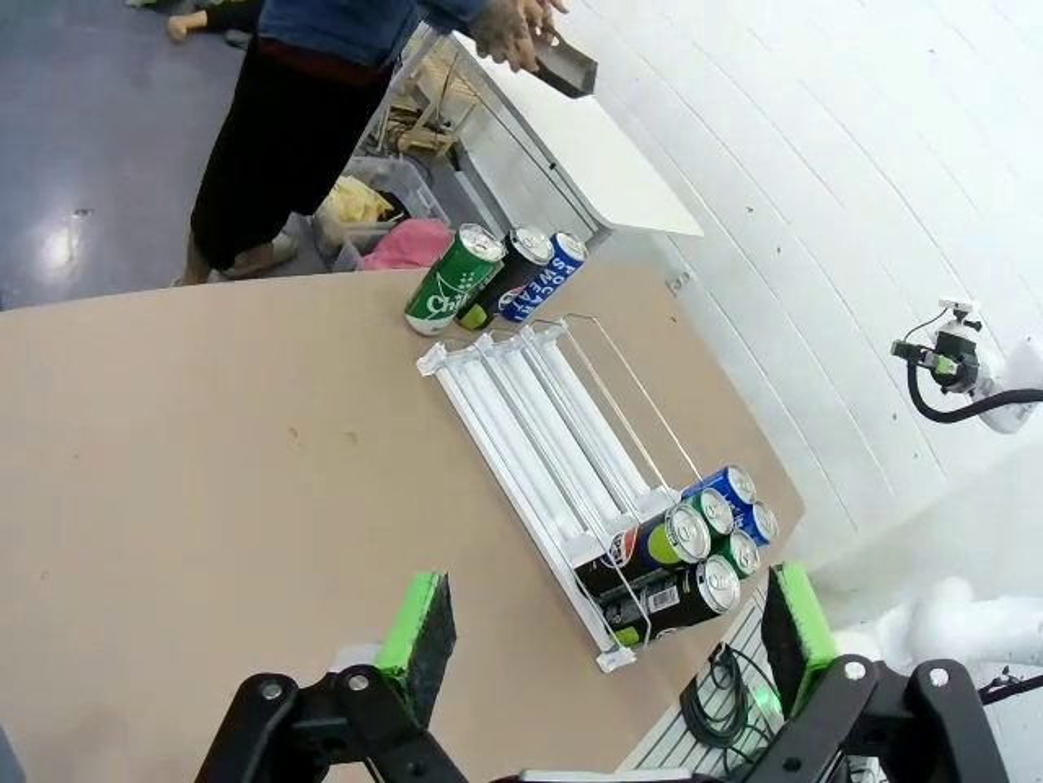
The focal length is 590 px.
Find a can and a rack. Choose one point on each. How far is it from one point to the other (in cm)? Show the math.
Can: pixel (473, 256), depth ~ 56.1 cm
Rack: pixel (580, 480), depth ~ 67.3 cm
Difference across the image ~ 25.8 cm
Depth difference = 67.3 - 56.1 = 11.2 cm
Distance = sqrt(difference across the image**2 + depth difference**2) = sqrt(25.8**2 + 11.2**2) = 28.1 cm
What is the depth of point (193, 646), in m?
0.345
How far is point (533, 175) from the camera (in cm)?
245.0
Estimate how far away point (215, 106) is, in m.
1.916
